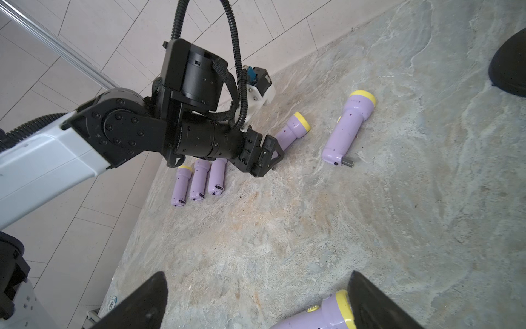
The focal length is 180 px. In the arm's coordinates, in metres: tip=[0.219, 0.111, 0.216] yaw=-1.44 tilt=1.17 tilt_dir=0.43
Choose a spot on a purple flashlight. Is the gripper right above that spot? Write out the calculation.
Purple flashlight: pixel (360, 103)
Going straight down, the gripper lands at: (341, 298)
Offset right in the image ≈ 0.095 m
Offset up in the image ≈ 0.254 m
Image right, in the arm's axes = (cos(yaw), sin(yaw)) = (cos(-1.44), sin(-1.44)) = (0.130, -0.991)
Image up, in the arm's axes = (-sin(yaw), cos(yaw)) = (0.991, 0.130)
Move = offset right · image right + offset up · image up = 0.095 · (0.130, -0.991) + 0.254 · (0.991, 0.130) = (0.264, -0.061) m
Target = tip + move = (0.219, 0.111) + (0.264, -0.061) = (0.483, 0.050) m
Distance to move = √(0.264² + (-0.061)²) = 0.271 m
Lined up (within 0.02 m)? 0.271 ≥ 0.02, so no
